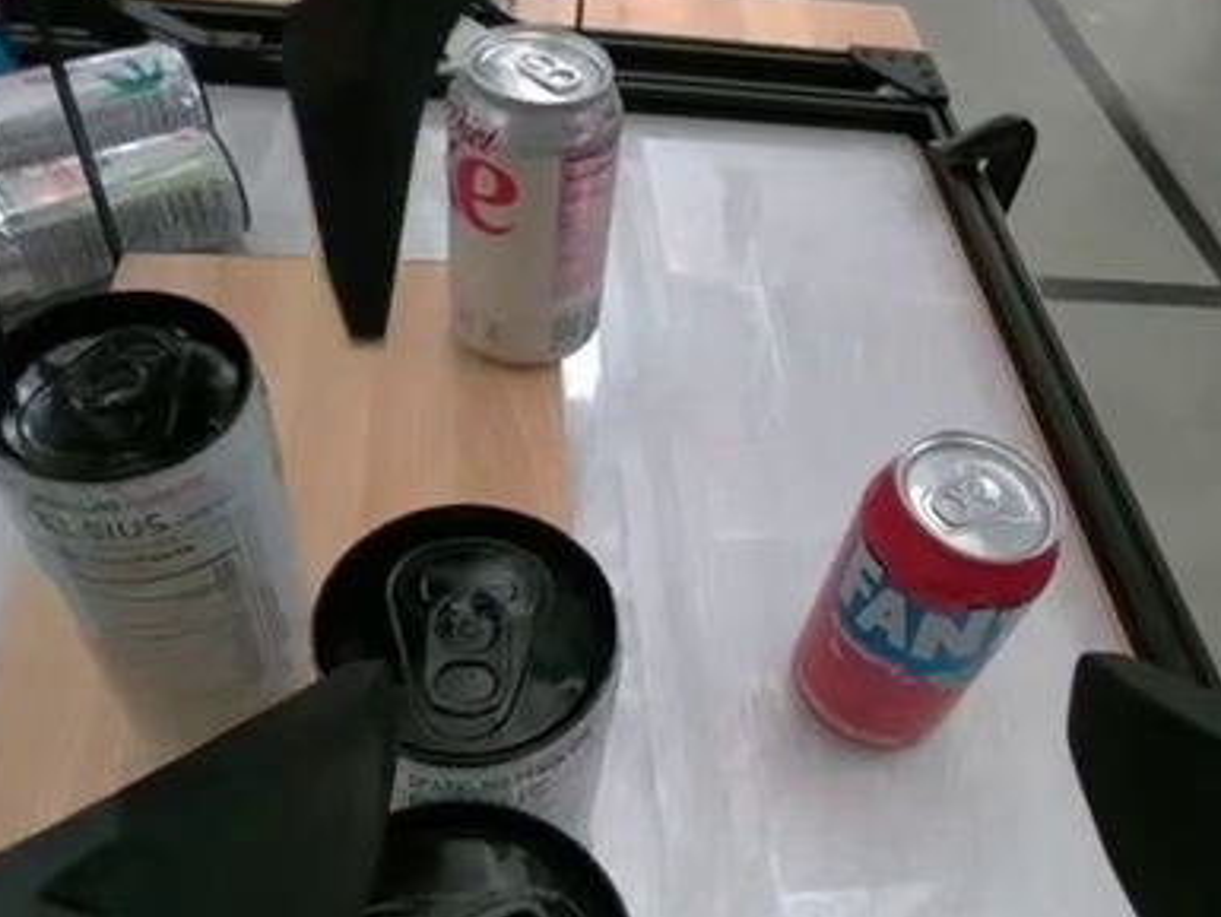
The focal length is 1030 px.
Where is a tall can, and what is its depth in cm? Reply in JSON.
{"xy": [534, 106], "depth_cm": 35.4}
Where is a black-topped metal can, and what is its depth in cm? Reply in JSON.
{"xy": [125, 436], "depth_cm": 19.7}
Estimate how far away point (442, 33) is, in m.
0.196
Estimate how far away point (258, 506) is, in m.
0.221
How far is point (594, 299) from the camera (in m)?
0.428
